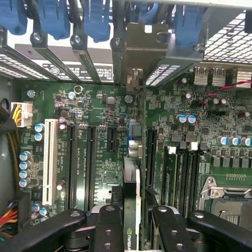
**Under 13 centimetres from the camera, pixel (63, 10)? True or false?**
true

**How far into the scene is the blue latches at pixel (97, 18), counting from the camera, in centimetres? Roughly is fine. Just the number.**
9

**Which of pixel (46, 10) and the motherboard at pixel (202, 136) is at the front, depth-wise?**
pixel (46, 10)

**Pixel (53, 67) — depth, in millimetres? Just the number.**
152

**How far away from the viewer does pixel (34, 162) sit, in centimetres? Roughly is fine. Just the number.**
21

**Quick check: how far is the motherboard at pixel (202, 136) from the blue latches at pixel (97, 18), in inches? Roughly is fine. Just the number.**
7

